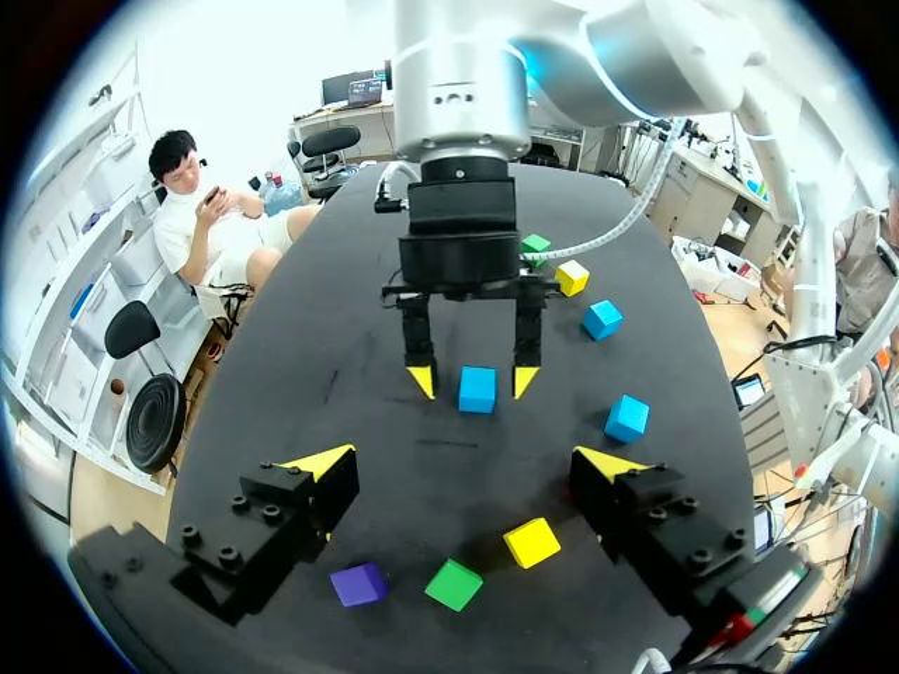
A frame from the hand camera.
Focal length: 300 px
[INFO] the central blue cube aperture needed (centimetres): 3
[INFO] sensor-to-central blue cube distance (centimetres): 25
